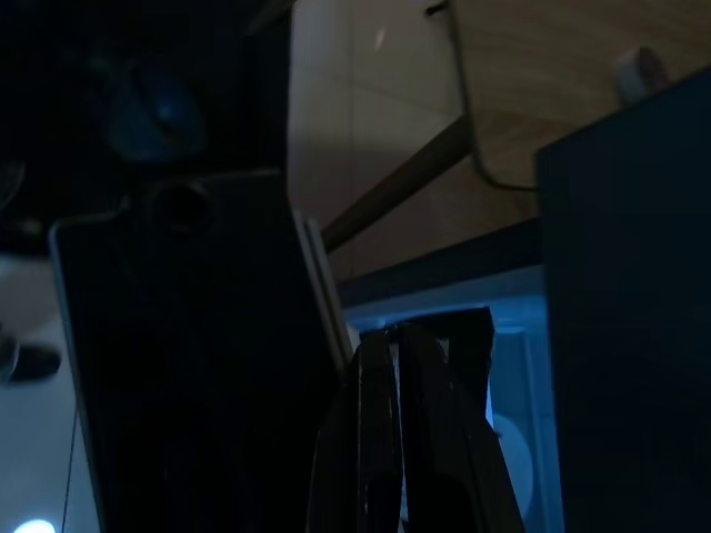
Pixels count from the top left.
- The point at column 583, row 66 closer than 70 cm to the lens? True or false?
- True.
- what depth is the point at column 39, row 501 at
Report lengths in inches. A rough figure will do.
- 29 in.
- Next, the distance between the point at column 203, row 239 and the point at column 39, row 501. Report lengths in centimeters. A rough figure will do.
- 89 cm.
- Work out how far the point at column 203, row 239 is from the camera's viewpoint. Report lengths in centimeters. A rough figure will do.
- 10 cm.
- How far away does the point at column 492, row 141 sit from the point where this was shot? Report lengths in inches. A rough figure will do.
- 14 in.
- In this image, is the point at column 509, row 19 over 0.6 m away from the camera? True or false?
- False.
